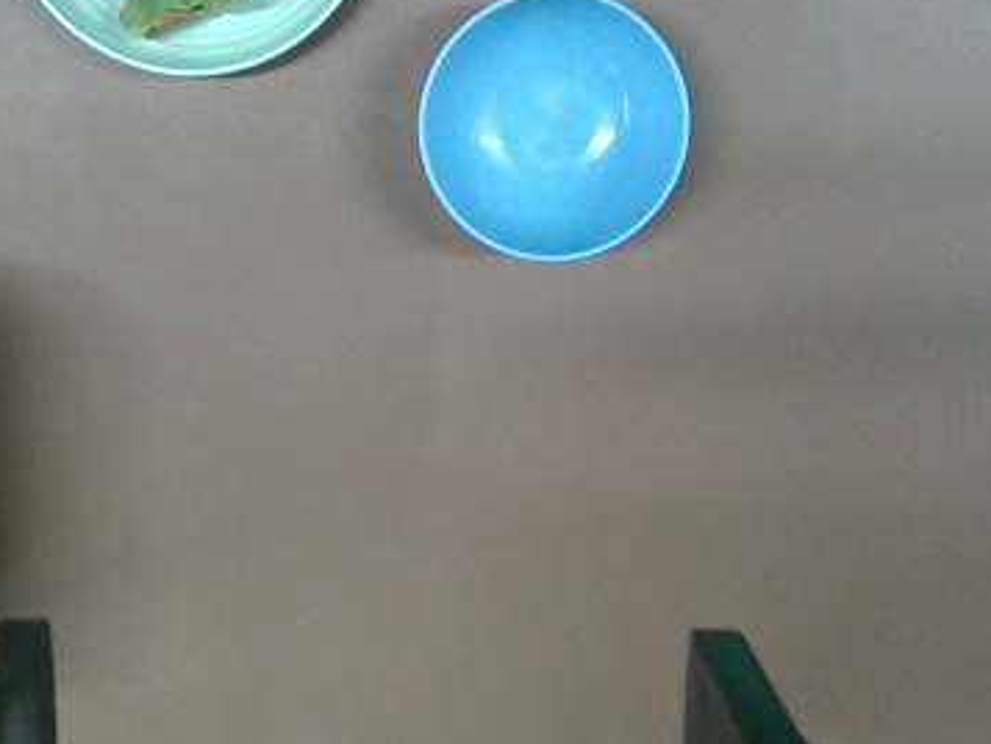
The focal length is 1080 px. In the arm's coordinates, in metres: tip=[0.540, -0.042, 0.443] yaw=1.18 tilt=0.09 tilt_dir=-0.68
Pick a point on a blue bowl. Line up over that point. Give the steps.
Blue bowl: pixel (556, 101)
Going straight down, the gripper lands at: (441, 251)
Gap right in the image ~ 0.063 m
Gap up in the image ~ 0.082 m
Image right, in the arm's axes = (cos(yaw), sin(yaw)) = (cos(1.18), sin(1.18)) = (0.381, 0.925)
Image up, in the arm's axes = (-sin(yaw), cos(yaw)) = (-0.925, 0.381)
Move = gap right * image right + gap up * image up = 0.063 * (0.381, 0.925) + 0.082 * (-0.925, 0.381) = (-0.052, 0.090) m
Goal = tip + move = (0.540, -0.042) + (-0.052, 0.090) = (0.488, 0.048) m
Distance to move = sqrt((-0.052)**2 + 0.090**2) = 0.104 m
Lined up already (within 0.02 m)? 0.104 >= 0.02, so no
